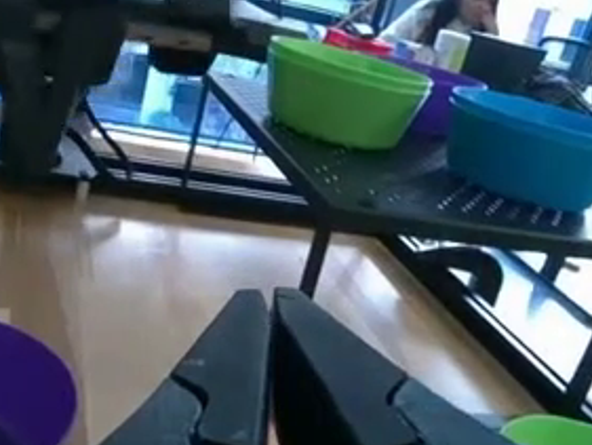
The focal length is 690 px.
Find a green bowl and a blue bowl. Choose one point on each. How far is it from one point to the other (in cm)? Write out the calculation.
Green bowl: at (352, 110), depth ≈ 45.1 cm
Blue bowl: at (548, 165), depth ≈ 41.9 cm
Gap across the image ≈ 12.0 cm
Depth gap = 45.1 - 41.9 = 3.2 cm
Distance = sqrt(gap across the image^2 + depth gap^2) = sqrt(12.0^2 + 3.2^2) = 12.4 cm
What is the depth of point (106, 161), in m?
0.686
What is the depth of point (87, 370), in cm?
40.0
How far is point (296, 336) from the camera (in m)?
0.084
